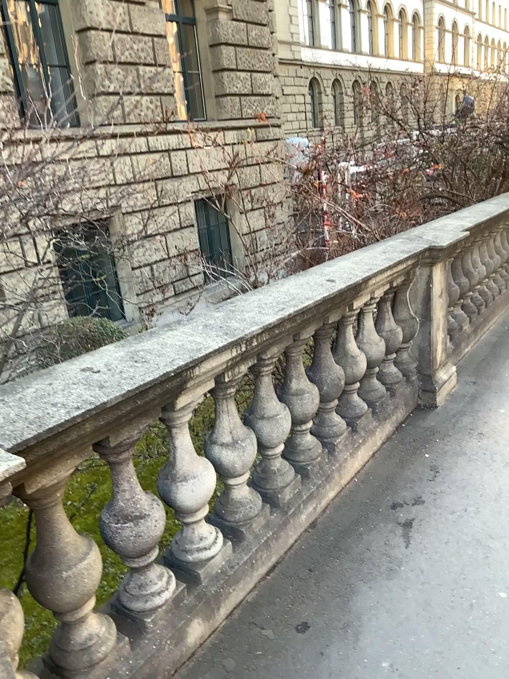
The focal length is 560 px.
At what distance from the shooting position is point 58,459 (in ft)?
4.49

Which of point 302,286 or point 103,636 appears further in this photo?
point 302,286

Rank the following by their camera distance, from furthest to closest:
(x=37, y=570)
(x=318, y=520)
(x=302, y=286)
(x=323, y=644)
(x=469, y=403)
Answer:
1. (x=469, y=403)
2. (x=318, y=520)
3. (x=302, y=286)
4. (x=323, y=644)
5. (x=37, y=570)

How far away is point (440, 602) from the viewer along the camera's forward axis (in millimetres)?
2031

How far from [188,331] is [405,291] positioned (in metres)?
1.98

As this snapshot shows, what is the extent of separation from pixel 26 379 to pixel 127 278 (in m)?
0.78

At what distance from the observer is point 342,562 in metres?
2.26

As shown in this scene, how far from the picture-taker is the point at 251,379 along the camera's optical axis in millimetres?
2180

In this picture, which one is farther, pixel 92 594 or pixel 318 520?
pixel 318 520

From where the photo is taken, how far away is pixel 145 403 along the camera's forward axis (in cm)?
159

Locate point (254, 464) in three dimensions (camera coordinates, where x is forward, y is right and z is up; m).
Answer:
(2.36, 0.01, -0.56)

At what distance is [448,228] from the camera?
141 inches

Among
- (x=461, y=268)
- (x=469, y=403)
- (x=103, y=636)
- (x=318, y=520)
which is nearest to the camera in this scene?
(x=103, y=636)

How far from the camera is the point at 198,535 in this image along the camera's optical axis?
2.00 meters

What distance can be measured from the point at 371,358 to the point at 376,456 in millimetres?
534

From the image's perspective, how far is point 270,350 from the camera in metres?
2.19

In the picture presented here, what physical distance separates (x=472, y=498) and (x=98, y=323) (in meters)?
1.87

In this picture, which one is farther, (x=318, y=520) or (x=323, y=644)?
(x=318, y=520)

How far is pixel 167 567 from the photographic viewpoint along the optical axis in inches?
74.9

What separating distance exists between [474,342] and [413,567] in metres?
2.70

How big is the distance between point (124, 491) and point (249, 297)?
0.90 metres

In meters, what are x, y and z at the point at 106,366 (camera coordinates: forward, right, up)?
(1.56, -0.41, -0.09)

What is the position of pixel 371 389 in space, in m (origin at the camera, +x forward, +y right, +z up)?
(3.11, 0.65, -0.32)
